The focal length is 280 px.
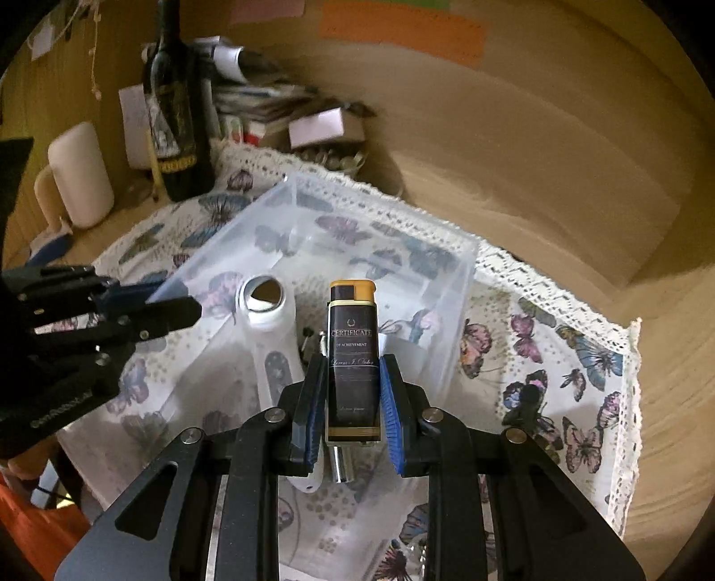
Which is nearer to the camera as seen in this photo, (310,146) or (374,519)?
(374,519)

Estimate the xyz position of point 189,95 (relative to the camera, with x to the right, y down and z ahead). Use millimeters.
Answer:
(-184, -229, 211)

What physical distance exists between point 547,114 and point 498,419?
1.035 ft

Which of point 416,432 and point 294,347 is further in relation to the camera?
point 294,347

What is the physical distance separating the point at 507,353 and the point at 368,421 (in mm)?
175

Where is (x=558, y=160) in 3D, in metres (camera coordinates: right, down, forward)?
(0.241, -0.157, 0.222)

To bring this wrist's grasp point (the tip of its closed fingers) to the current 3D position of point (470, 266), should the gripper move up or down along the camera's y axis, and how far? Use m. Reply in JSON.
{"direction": "up", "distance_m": 0.057}

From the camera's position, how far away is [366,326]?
12.9 cm

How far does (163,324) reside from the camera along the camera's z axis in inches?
4.54

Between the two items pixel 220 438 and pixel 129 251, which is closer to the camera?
pixel 220 438

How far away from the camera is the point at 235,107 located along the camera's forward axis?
0.25 m

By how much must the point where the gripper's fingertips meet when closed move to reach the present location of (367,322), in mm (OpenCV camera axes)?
(7, -24, 1)

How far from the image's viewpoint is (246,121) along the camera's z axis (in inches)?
10.53

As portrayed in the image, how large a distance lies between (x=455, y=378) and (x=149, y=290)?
0.722ft

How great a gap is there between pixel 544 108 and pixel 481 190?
14.1cm

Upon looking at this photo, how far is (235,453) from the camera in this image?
0.202 feet

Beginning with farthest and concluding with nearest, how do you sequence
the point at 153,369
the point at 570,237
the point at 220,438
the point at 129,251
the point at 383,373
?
the point at 570,237 → the point at 129,251 → the point at 153,369 → the point at 383,373 → the point at 220,438

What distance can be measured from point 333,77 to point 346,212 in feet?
0.71

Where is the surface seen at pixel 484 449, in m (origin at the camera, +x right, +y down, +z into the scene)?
(0.040, 0.046, 0.067)

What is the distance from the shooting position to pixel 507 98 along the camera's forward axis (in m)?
0.21

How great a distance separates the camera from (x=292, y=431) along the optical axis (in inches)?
3.03

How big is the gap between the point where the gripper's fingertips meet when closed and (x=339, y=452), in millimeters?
55

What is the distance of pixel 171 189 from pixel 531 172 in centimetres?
45.4

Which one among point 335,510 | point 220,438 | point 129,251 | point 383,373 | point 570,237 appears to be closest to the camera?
point 220,438

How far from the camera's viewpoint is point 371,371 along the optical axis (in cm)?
11.9

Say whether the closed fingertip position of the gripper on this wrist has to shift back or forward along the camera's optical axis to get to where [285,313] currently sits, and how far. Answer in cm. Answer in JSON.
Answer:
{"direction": "forward", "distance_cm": 4.7}

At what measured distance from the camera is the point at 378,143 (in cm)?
32.9
